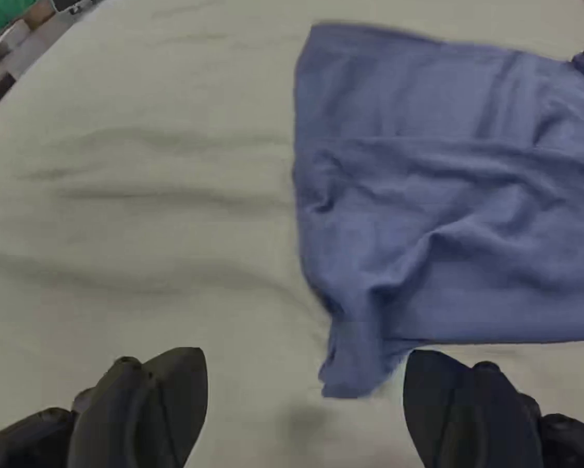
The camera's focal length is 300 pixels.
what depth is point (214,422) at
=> Approximately 6.3 inches
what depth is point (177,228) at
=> Approximately 8.8 inches
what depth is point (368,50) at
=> Approximately 10.7 inches
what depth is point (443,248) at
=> Approximately 7.1 inches
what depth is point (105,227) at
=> Approximately 9.2 inches
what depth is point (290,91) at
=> Approximately 11.0 inches
